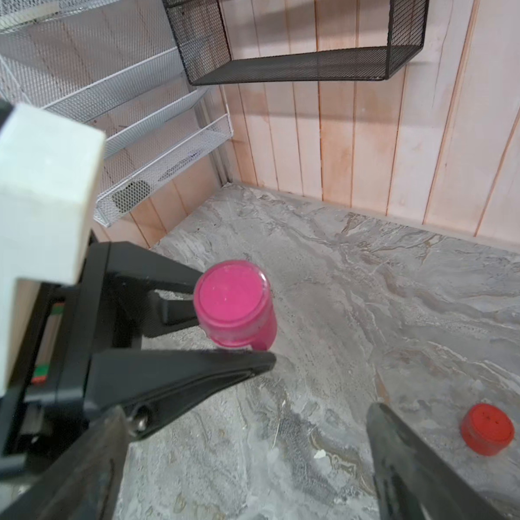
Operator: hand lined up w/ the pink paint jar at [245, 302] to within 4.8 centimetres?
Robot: yes
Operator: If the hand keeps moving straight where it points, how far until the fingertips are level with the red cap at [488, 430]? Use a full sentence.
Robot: Looking down the gripper's axis, the fingertips are behind the red cap at [488, 430] by 4.3 inches.
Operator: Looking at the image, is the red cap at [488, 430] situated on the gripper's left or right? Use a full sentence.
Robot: To grasp the red cap at [488, 430], the jaws have to slide right.
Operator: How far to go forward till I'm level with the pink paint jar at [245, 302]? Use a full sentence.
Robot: For the fingertips to be even with the pink paint jar at [245, 302], the arm must advance 1.3 inches.
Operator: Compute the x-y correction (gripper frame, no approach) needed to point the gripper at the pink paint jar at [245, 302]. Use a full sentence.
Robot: Aligning the claw with the pink paint jar at [245, 302] in the tool frame takes 0.1 inches left and 0.8 inches up.
